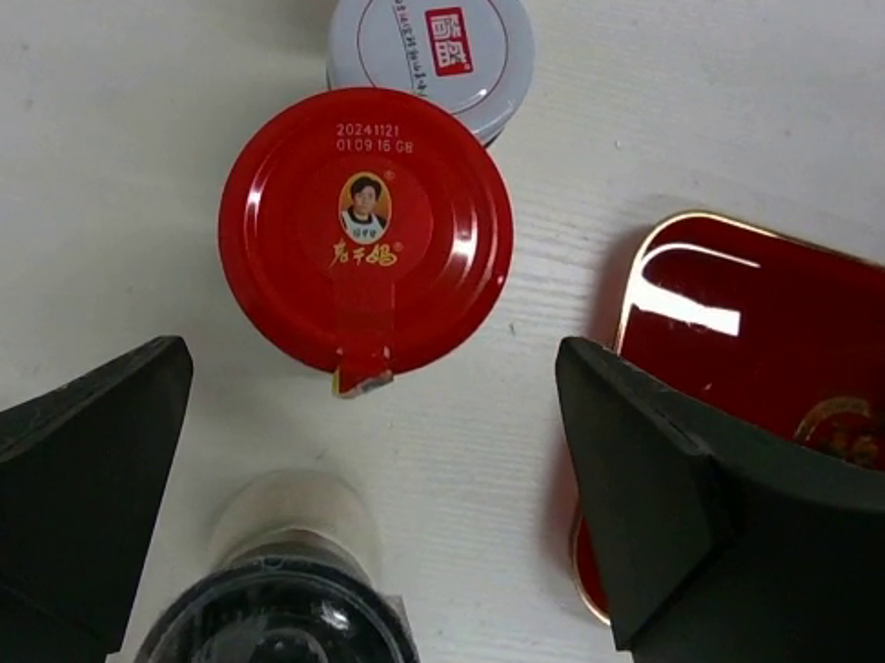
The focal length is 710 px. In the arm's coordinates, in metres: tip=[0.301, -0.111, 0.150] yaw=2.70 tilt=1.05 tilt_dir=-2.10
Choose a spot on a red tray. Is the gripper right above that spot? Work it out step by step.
Red tray: at (763, 325)
Going straight down, the gripper lands at: (370, 355)
Offset right in the picture ≈ 0.184 m
Offset up in the picture ≈ 0.020 m
Picture right, in the arm's axes = (cos(yaw), sin(yaw)) = (cos(2.70), sin(2.70)) = (-0.904, 0.427)
Picture up, in the arm's axes = (-sin(yaw), cos(yaw)) = (-0.427, -0.904)
Move = offset right × picture right + offset up × picture up = 0.184 × (-0.904, 0.427) + 0.020 × (-0.427, -0.904) = (-0.175, 0.060) m
Target = tip + move = (0.301, -0.111) + (-0.175, 0.060) = (0.126, -0.051) m
Length of the move = √((-0.175)² + 0.060²) = 0.185 m
Lined up (within 0.02 m)? 0.185 ≥ 0.02, so no
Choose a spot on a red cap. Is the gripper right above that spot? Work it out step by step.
Red cap: at (366, 212)
Going straight down, the gripper lands at: (370, 355)
Offset right in the picture ≈ 0.000 m
Offset up in the picture ≈ 0.031 m
Picture right, in the arm's axes = (cos(yaw), sin(yaw)) = (cos(2.70), sin(2.70)) = (-0.904, 0.427)
Picture up, in the arm's axes = (-sin(yaw), cos(yaw)) = (-0.427, -0.904)
Move = offset right × picture right + offset up × picture up = 0.000 × (-0.904, 0.427) + 0.031 × (-0.427, -0.904) = (-0.013, -0.028) m
Target = tip + move = (0.301, -0.111) + (-0.013, -0.028) = (0.288, -0.139) m
Length of the move = √((-0.013)² + (-0.028)²) = 0.031 m
Lined up (within 0.02 m)? 0.031 ≥ 0.02, so no
